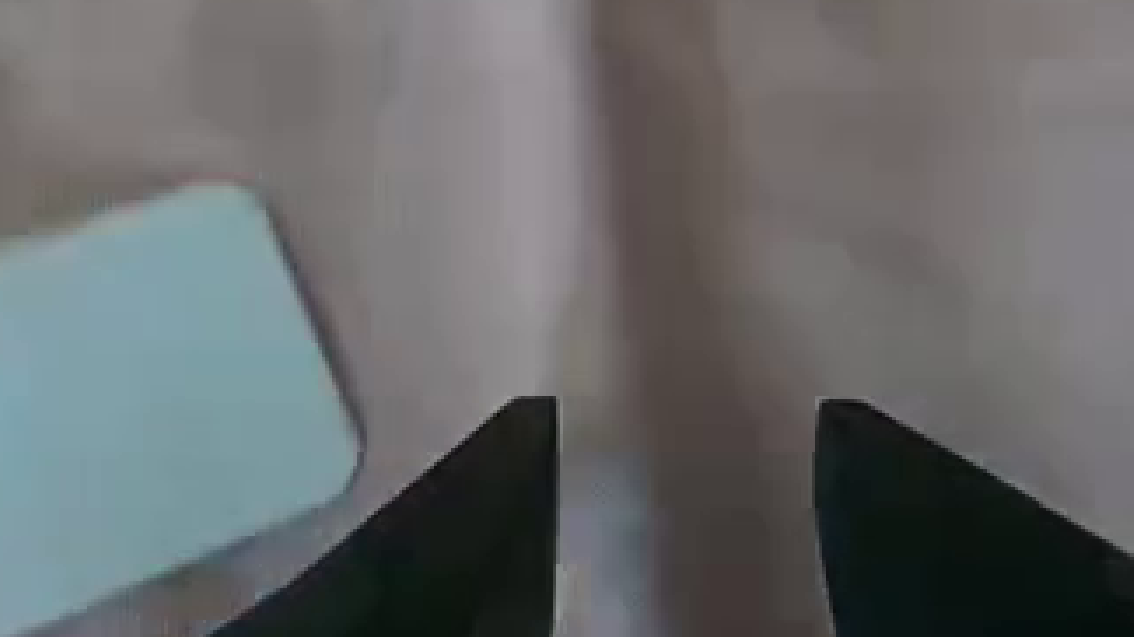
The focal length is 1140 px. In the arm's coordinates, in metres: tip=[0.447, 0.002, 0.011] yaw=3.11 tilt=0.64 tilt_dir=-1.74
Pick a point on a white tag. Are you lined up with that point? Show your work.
White tag: pixel (33, 470)
Spot straight below the gripper: (690, 458)
Offset right in the picture: about -0.065 m
Offset up in the picture: about -0.003 m
Picture right, in the arm's axes = (cos(yaw), sin(yaw)) = (cos(3.11), sin(3.11)) = (-1.000, 0.032)
Picture up, in the arm's axes = (-sin(yaw), cos(yaw)) = (-0.032, -1.000)
Move = offset right * picture right + offset up * picture up = -0.065 * (-1.000, 0.032) + (-0.003) * (-0.032, -1.000) = (0.065, 0.001) m
Target = tip + move = (0.447, 0.002) + (0.065, 0.001) = (0.512, 0.003) m
Length of the move = sqrt(0.065^2 + 0.001^2) = 0.065 m
Lined up (within 0.02 m)? 0.065 >= 0.02, so no
